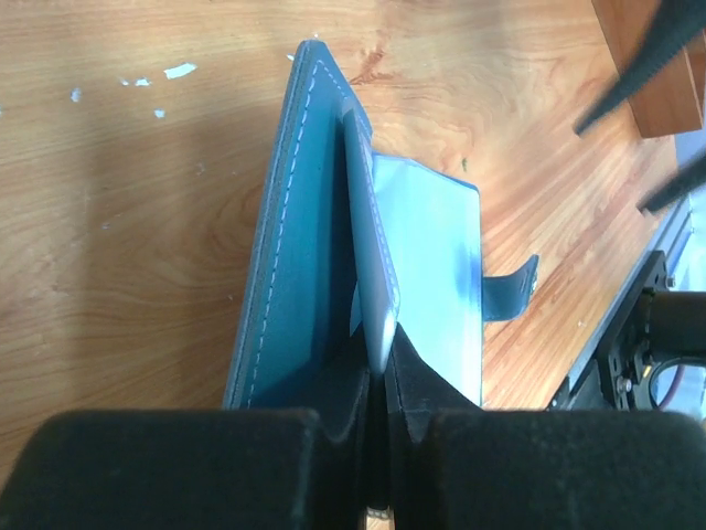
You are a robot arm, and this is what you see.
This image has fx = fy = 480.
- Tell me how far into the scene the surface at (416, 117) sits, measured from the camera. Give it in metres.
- 0.193m
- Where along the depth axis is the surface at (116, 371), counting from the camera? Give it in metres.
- 0.113m
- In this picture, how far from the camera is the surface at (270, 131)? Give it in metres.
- 0.144m
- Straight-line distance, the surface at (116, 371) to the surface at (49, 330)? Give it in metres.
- 0.017m
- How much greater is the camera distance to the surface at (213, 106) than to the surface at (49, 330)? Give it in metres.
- 0.027m
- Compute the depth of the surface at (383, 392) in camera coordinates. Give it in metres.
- 0.088m
